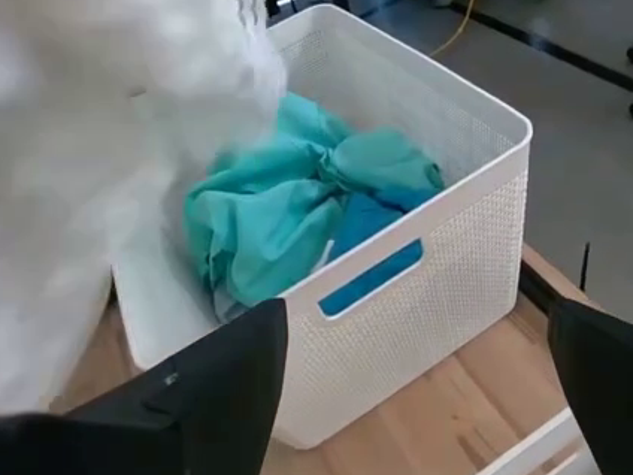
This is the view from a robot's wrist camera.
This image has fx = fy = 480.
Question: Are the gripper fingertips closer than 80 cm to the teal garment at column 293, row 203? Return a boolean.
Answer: True

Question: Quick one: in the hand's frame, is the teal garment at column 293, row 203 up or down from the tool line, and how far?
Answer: Down: 7.5 cm

